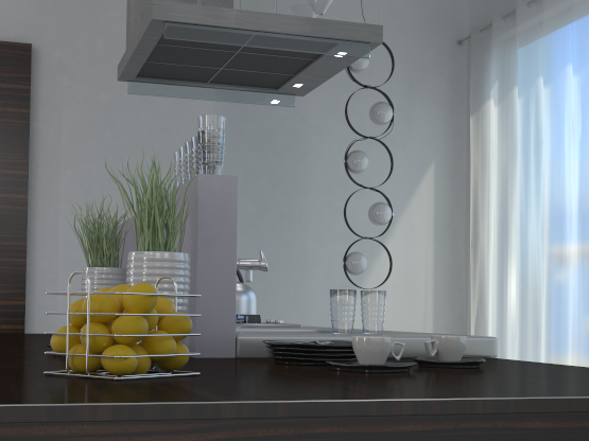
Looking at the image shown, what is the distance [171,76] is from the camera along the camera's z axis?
436 cm

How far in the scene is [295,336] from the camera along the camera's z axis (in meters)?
2.33

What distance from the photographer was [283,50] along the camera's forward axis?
3.91m

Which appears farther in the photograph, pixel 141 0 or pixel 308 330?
pixel 141 0

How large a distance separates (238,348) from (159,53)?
2009mm

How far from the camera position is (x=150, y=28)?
3.59 meters

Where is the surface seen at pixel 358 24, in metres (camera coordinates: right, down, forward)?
(0.25, -0.76, 3.73)

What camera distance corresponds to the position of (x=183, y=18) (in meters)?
3.51

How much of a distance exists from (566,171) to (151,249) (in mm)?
4368

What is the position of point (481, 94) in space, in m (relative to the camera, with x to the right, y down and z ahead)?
(1.37, -0.92, 7.03)

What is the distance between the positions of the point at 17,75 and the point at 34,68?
0.43 ft

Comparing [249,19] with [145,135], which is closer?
[249,19]

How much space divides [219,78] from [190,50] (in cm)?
48

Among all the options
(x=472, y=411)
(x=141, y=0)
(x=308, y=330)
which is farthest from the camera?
(x=141, y=0)

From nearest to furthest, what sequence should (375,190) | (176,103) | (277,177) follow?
(176,103) < (375,190) < (277,177)

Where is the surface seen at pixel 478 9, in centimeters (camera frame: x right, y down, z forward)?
(139, -160, 730)

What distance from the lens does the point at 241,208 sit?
22.1 feet

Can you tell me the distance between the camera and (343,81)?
708 cm

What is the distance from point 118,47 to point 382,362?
428 centimetres

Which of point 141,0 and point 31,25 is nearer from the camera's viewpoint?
point 141,0

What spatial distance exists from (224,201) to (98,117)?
3512 mm

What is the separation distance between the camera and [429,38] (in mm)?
7330

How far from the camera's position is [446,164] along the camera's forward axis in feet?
23.9
